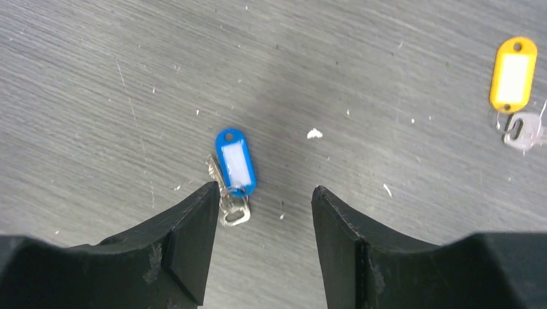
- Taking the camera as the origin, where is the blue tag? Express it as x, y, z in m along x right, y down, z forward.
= -0.027, -0.010, 0.188
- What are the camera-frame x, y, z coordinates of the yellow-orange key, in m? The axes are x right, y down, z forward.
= 0.162, -0.070, 0.181
